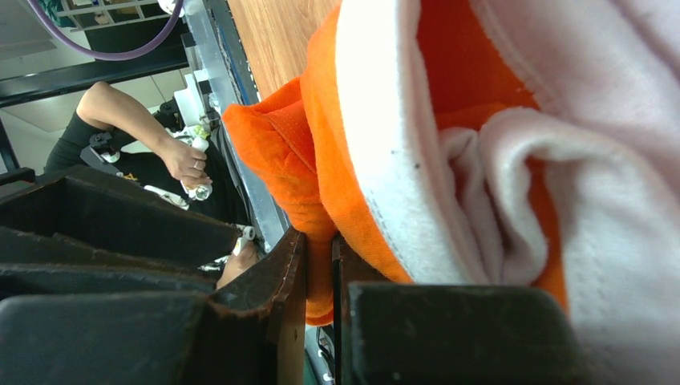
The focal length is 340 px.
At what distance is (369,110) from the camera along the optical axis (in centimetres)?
5.5

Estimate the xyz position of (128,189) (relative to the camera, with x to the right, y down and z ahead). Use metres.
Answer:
(-0.099, 0.000, 0.163)

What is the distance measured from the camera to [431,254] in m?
0.064

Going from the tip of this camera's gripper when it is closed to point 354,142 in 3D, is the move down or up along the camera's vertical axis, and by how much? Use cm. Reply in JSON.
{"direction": "up", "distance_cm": 2.6}

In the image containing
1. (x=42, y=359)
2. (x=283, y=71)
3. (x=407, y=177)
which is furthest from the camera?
(x=283, y=71)

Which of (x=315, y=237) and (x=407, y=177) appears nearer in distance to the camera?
(x=407, y=177)

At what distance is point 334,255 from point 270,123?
4.8 centimetres

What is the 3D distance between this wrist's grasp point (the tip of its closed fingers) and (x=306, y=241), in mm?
27

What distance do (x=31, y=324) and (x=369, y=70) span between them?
0.163 feet

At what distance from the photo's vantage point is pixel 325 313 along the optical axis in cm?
12.9

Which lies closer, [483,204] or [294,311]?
[483,204]

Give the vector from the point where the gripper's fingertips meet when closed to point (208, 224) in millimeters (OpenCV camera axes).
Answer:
(-55, -2, 14)

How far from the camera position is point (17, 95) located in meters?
3.314

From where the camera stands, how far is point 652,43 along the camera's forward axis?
42mm

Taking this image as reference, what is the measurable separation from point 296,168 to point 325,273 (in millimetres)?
39

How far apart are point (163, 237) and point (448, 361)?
0.532 feet

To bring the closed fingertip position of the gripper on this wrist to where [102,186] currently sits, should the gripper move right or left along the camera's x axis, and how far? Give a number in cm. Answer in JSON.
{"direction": "left", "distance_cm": 10.2}

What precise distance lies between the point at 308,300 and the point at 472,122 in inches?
3.50

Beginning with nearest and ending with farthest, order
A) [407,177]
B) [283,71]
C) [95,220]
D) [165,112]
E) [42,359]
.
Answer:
[42,359]
[407,177]
[95,220]
[283,71]
[165,112]

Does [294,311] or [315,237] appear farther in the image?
[315,237]

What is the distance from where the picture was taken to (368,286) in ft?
0.114

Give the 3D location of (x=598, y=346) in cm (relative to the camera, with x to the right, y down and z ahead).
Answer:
(4.7, 2.8, 6.1)

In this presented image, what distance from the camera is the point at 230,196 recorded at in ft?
3.651

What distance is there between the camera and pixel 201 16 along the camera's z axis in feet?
1.634

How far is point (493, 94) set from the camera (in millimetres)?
60

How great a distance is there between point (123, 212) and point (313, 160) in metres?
0.105

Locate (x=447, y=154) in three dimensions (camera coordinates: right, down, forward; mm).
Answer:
(19, -6, 58)
